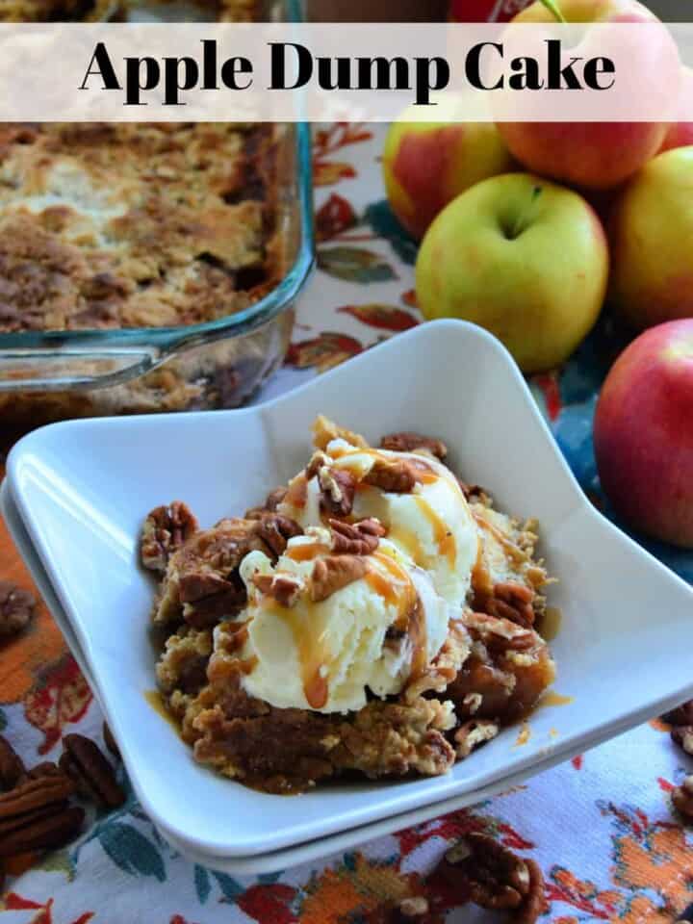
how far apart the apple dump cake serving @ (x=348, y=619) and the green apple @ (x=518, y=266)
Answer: Estimated: 209 mm.
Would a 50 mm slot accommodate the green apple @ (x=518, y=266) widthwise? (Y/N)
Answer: N
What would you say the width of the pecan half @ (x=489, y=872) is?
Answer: About 17 mm.
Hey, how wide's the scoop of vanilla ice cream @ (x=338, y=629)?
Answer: About 52 mm.
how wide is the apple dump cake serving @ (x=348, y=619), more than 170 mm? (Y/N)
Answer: N
